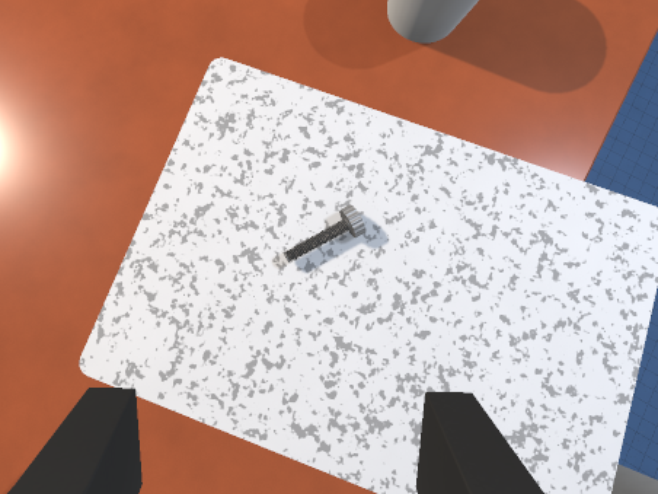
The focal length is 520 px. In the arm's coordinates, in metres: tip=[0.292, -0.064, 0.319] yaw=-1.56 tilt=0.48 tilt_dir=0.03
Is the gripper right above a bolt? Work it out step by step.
Bolt: pixel (331, 232)
Spot straight below the gripper: (285, 357)
Gap right in the image ≈ 0.033 m
Gap up in the image ≈ 0.091 m
Image right, in the arm's axes = (cos(yaw), sin(yaw)) = (cos(-1.56), sin(-1.56)) = (0.011, -1.000)
Image up, in the arm's axes = (-sin(yaw), cos(yaw)) = (1.000, 0.011)
Move = gap right * image right + gap up * image up = 0.033 * (0.011, -1.000) + 0.091 * (1.000, 0.011) = (0.091, -0.032) m
Target = tip + move = (0.292, -0.064) + (0.091, -0.032) = (0.383, -0.096) m
Distance to move = sqrt(0.091^2 + (-0.032)^2) = 0.096 m
Lined up (within 0.02 m)? 0.096 >= 0.02, so no
